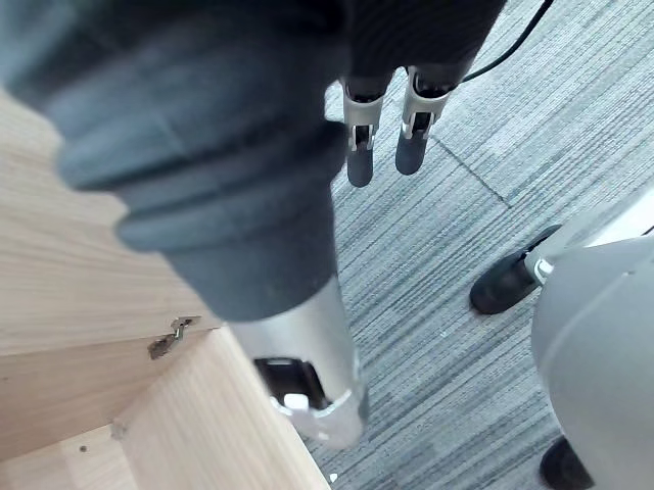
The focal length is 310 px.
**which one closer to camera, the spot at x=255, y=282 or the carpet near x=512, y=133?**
It looks like the spot at x=255, y=282 is nearer.

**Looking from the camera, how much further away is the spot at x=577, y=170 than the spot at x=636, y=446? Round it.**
Depth difference is 39 cm.

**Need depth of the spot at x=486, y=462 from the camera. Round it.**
About 49 cm.

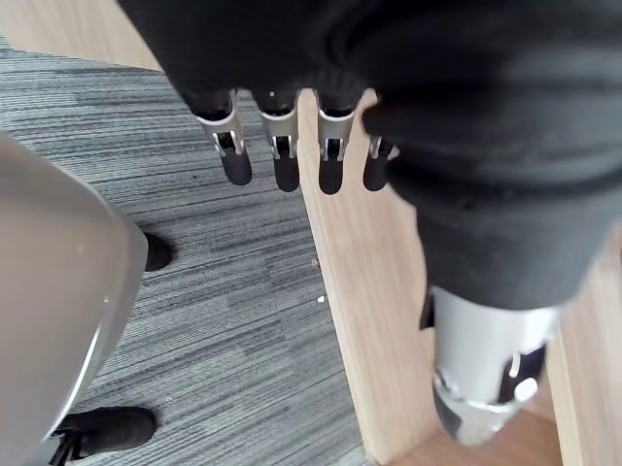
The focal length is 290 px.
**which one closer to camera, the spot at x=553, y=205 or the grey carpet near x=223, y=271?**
It looks like the spot at x=553, y=205 is nearer.

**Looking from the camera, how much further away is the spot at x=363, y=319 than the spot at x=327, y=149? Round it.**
Depth difference is 46 cm.

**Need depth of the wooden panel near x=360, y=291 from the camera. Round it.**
About 61 cm.

